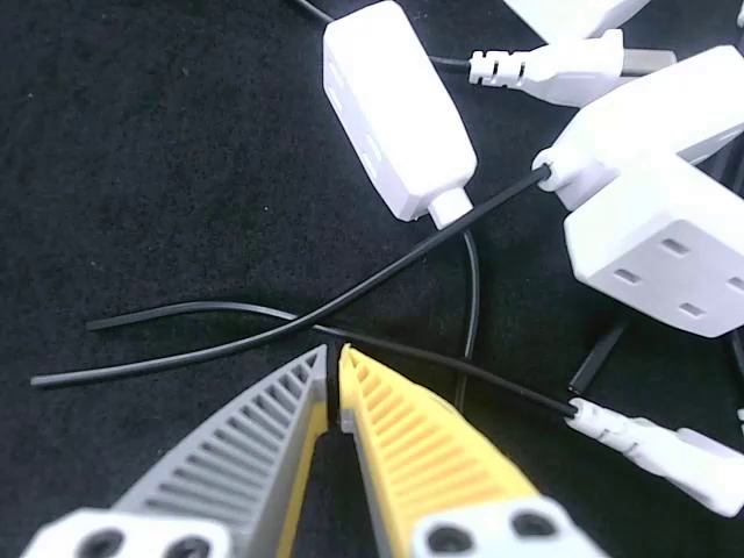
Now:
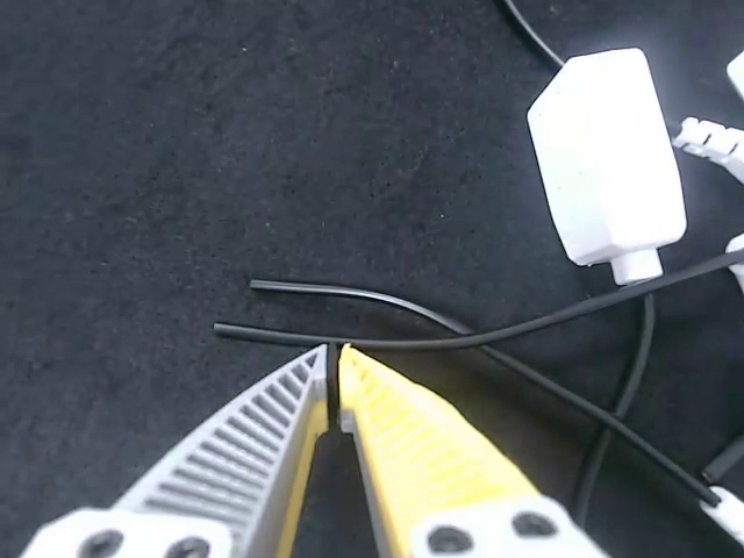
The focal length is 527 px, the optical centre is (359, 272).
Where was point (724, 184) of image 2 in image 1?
[529, 106]
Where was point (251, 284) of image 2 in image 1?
[89, 326]
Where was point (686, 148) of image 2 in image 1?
[482, 82]
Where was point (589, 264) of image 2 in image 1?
[415, 217]
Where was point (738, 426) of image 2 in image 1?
[596, 333]
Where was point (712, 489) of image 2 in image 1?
[571, 403]
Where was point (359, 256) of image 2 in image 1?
[194, 269]
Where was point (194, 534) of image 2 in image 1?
on the gripper
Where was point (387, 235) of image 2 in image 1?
[217, 242]
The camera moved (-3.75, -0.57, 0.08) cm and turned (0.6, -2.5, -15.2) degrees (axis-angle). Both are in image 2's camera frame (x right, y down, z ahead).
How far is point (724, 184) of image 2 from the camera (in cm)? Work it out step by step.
Match in image 1: (529, 106)
Lens distortion: small
Corrected for the turn = (529, 106) rotated by (-0.6, 2.5, 15.2) degrees = (592, 163)
Disparity in x = 592 - 724 = -132 px
Pixels from centre = 592 - 359 = 233 px
Depth = (focal length * move right - pixels from centre * move ahead) / disparity = (527 * (-3.75) - 233 * 0.08) / (-132) = (-1976.25 - 18.64) / (-132) = -1994.89 / (-132) = 15.1 cm
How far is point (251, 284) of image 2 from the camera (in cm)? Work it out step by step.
Match in image 1: (89, 326)
Lens distortion: small
Corrected for the turn = (89, 326) rotated by (-0.6, 2.5, 15.2) degrees = (112, 262)
Disparity in x = 112 - 251 = -139 px
Pixels from centre = 112 - 359 = -247 px
Depth = (focal length * move right - pixels from centre * move ahead) / disparity = (527 * (-3.75) - (-247) * 0.08) / (-139) = (-1976.25 - (-19.76)) / (-139) = -1956.49 / (-139) = 14.1 cm
